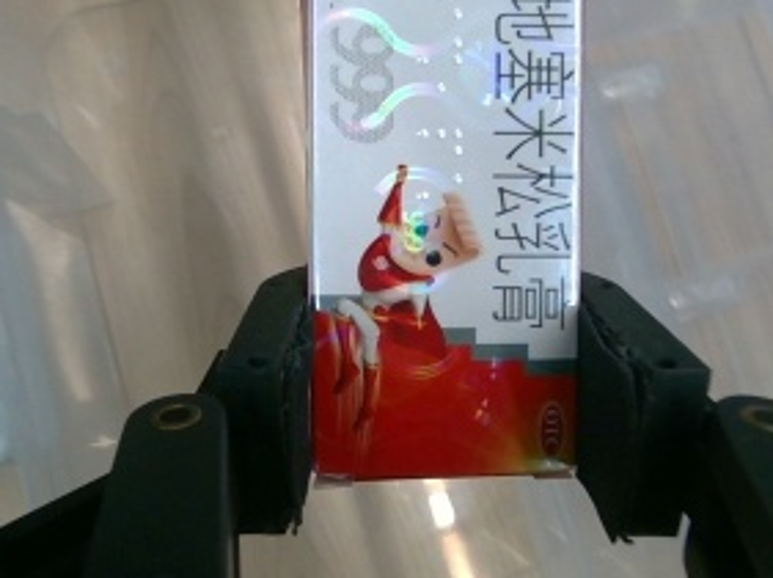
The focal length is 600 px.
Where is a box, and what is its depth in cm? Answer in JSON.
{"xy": [444, 23], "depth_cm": 8.9}
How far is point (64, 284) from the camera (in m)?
0.258
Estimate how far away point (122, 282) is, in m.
0.262
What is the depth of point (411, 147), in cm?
8.9
